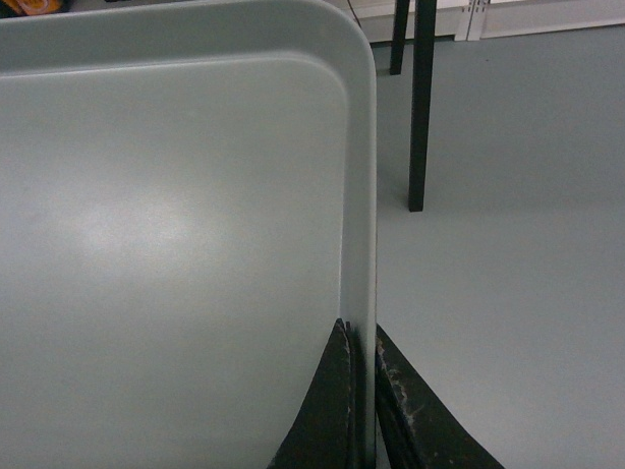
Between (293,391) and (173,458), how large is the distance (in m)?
0.033

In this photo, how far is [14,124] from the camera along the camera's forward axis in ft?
0.468

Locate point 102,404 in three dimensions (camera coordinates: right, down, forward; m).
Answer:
(-0.054, 0.044, 0.104)

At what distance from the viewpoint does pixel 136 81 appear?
5.53 inches

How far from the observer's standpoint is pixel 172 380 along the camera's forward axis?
0.103 m

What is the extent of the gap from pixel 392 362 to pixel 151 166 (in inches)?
3.64

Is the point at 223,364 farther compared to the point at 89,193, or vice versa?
the point at 89,193

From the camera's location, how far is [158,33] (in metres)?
0.136

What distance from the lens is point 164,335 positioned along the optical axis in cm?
10.6

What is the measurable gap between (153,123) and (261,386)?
89mm

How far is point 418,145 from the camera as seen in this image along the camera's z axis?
963 mm

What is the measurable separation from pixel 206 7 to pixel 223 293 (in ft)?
0.294

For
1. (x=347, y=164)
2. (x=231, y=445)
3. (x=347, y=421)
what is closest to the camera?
(x=347, y=421)

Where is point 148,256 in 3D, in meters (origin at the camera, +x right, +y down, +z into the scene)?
(-0.046, 0.006, 0.114)

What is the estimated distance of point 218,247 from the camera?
11.3cm

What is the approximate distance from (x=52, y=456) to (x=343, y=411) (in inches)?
3.19

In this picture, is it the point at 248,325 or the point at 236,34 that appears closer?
the point at 248,325

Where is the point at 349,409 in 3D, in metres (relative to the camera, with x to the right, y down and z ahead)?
(0.006, 0.030, 0.070)

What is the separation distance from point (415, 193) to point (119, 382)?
3.291 feet

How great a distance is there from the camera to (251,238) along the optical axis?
11.3 centimetres

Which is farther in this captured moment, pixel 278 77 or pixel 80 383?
pixel 278 77

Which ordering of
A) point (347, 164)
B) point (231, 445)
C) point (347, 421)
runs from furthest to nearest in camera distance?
1. point (347, 164)
2. point (231, 445)
3. point (347, 421)

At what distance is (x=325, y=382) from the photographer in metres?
0.074
